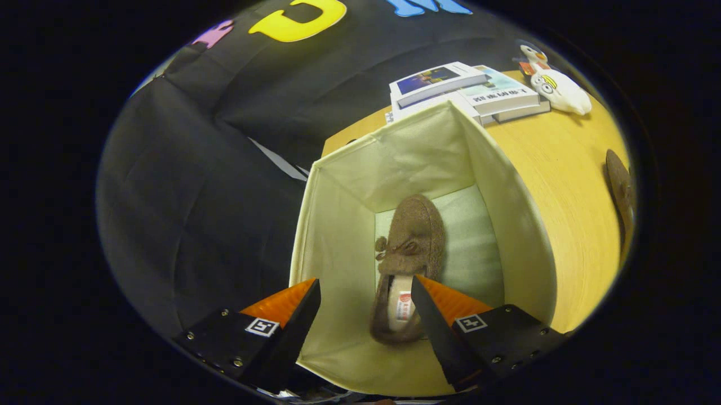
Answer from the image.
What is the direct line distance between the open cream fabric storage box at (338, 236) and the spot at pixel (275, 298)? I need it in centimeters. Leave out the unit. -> 13.7
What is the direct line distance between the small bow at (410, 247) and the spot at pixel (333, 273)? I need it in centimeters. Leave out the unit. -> 10.6
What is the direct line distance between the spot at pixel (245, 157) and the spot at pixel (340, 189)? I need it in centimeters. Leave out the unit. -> 69.4
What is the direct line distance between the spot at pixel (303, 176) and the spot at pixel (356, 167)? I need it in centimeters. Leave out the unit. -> 81.5
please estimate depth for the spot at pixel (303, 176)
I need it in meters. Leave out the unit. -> 0.965
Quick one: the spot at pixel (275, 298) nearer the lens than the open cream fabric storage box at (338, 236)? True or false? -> true
